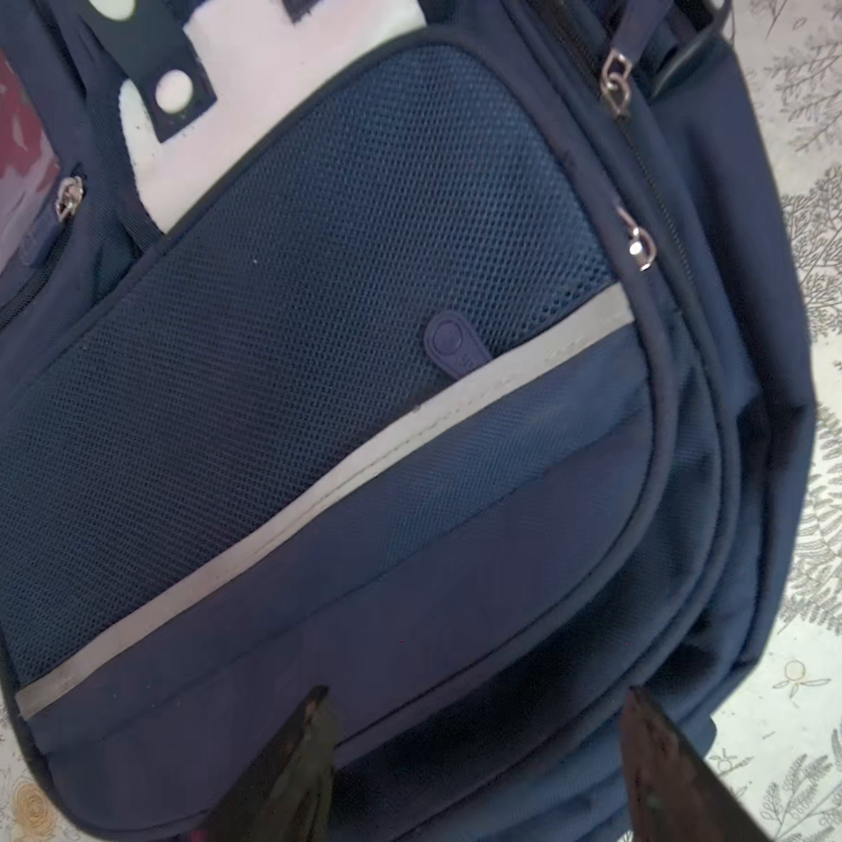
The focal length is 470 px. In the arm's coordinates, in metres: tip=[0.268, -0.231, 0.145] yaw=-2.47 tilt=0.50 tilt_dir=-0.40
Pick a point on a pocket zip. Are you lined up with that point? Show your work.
Pocket zip: at (71, 191)
Going straight down, the gripper lands at: (500, 657)
Offset right in the picture: about -0.168 m
Offset up in the picture: about 0.137 m
Picture right, in the arm's axes = (cos(yaw), sin(yaw)) = (cos(-2.47), sin(-2.47)) = (-0.783, -0.622)
Picture up, in the arm's axes = (-sin(yaw), cos(yaw)) = (0.622, -0.783)
Move = offset right * picture right + offset up * picture up = -0.168 * (-0.783, -0.622) + 0.137 * (0.622, -0.783) = (0.217, -0.003) m
Goal = tip + move = (0.268, -0.231) + (0.217, -0.003) = (0.485, -0.234) m
Length of the move = sqrt(0.217^2 + (-0.003)^2) = 0.217 m
Lined up (within 0.02 m)? 0.217 >= 0.02, so no
